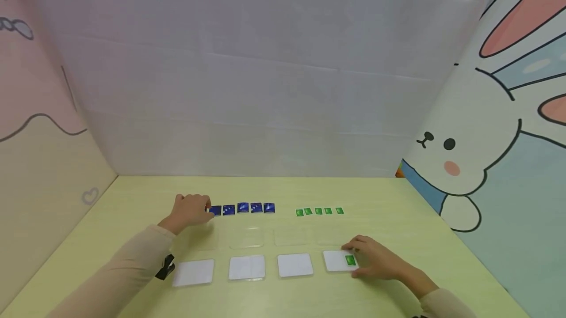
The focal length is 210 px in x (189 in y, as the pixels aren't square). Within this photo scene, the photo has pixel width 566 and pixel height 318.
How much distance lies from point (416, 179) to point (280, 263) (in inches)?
22.40

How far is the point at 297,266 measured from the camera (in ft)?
1.557

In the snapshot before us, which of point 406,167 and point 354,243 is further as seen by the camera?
point 406,167

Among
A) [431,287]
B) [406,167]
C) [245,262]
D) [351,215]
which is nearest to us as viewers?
[431,287]

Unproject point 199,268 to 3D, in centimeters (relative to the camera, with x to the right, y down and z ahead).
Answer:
(-18.0, 25.7, 44.6)

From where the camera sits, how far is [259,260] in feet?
1.560

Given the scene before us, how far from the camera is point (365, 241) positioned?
49.1 centimetres

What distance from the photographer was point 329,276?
46.7 cm

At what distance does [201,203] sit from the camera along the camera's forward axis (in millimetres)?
482

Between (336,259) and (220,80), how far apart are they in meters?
0.553

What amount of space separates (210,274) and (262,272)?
0.361ft

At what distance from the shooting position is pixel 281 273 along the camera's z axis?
1.516 feet

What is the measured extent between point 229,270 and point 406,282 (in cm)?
34.9

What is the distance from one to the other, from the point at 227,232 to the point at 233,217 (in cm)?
5.0

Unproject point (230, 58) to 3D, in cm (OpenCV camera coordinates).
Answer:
(-12.7, -26.4, 50.1)

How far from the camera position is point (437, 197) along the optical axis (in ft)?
2.134

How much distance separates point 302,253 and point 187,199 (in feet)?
0.992

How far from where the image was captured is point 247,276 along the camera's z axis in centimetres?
44.5

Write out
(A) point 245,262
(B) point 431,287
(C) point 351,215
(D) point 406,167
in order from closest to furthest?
1. (B) point 431,287
2. (A) point 245,262
3. (C) point 351,215
4. (D) point 406,167

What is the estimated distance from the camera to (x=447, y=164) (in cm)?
62.2

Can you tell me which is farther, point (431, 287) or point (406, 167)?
point (406, 167)

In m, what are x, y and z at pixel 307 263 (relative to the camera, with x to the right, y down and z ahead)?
(0.054, 0.267, 0.483)

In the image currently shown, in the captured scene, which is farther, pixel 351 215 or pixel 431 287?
pixel 351 215
